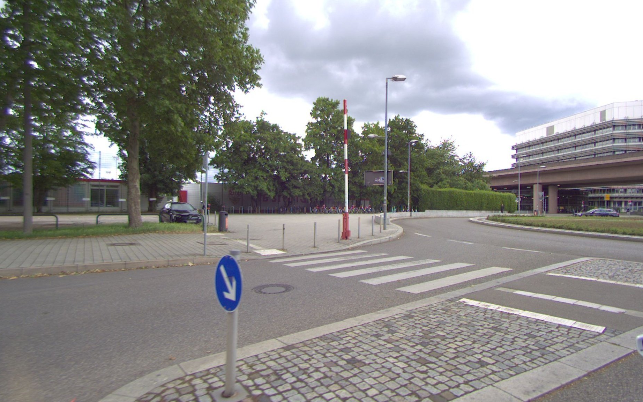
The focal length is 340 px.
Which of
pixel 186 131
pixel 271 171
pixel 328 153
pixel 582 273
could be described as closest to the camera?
pixel 582 273

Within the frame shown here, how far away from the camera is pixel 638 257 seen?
10.1 metres

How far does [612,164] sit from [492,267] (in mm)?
86704

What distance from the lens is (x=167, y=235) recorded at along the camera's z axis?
1333 cm

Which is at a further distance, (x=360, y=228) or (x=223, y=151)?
(x=223, y=151)

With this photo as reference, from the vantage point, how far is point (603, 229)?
17064 mm

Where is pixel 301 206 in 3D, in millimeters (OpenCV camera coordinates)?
(-2830, 687, 48071)

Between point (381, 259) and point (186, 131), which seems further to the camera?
point (186, 131)

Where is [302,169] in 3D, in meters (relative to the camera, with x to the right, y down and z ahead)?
(-2.40, -3.78, 42.98)

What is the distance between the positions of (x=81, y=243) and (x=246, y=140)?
3423 centimetres

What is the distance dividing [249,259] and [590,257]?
9.61m

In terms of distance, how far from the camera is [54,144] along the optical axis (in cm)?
3293

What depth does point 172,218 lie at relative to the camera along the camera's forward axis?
63.5 ft

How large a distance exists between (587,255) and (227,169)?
110ft

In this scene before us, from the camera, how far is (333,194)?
46044 millimetres

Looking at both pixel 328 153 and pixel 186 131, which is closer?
pixel 186 131

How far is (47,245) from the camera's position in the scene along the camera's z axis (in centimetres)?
989

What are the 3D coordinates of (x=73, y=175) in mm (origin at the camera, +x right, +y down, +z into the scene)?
(-22260, -2182, 30709)

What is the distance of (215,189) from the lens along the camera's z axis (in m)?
41.9

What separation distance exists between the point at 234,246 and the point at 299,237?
371 centimetres

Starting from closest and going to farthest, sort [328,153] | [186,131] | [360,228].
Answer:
[186,131]
[360,228]
[328,153]

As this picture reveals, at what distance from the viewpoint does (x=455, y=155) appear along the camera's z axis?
68.9 metres

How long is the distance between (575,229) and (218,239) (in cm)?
1716
